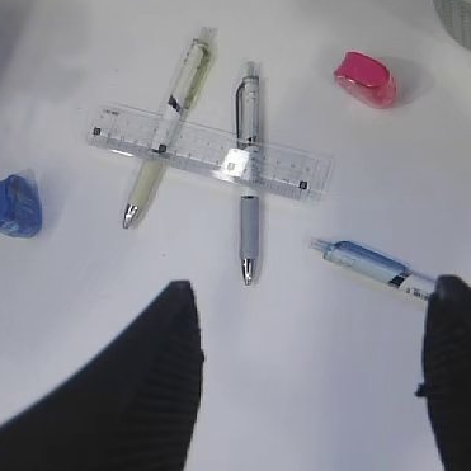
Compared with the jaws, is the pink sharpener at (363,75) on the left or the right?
right
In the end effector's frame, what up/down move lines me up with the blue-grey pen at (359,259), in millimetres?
down 134 millimetres
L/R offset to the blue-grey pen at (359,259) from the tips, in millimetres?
right 35 millimetres
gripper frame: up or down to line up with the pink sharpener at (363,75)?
down
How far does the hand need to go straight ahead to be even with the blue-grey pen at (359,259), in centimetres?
about 21.9 centimetres
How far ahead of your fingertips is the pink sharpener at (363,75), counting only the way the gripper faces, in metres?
about 0.266 metres
